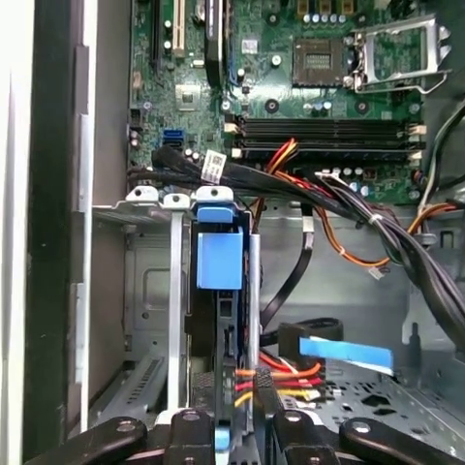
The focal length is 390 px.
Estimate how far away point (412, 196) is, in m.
0.314
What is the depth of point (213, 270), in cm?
18.0
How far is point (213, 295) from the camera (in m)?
0.184
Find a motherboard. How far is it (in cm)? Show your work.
Position in the image: (235, 77)
Endpoints: (130, 102), (421, 102)
Apparent size = 421 − 130 = 291 px
Actual size ≈ 24.3 cm
Distance = focal length × actual size / apparent size = 390 × 24.3 / 291 = 32.6 cm
